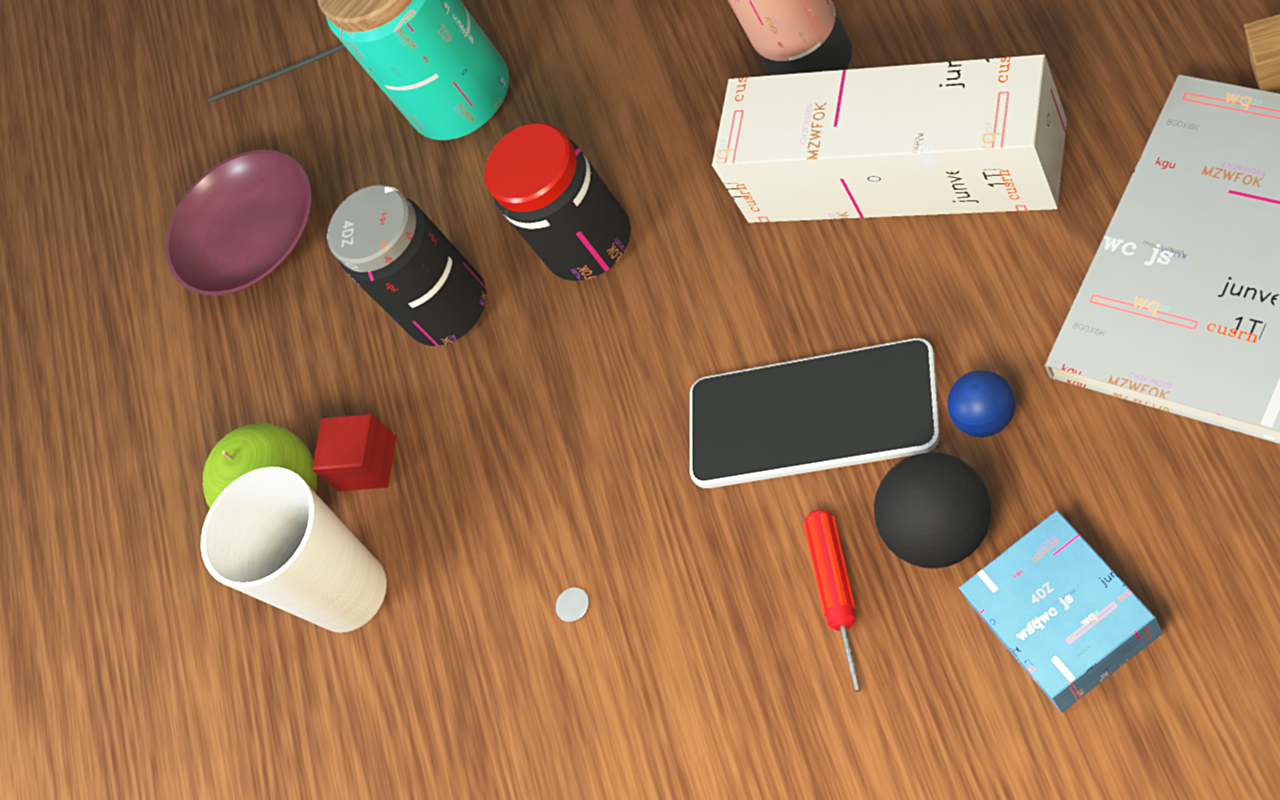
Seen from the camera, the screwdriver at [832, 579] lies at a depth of 112cm.
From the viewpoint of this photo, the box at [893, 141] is 117cm away.
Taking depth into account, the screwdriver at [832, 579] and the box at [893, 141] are 27cm apart.
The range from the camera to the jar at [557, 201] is 123cm.
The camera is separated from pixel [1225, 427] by 108cm.
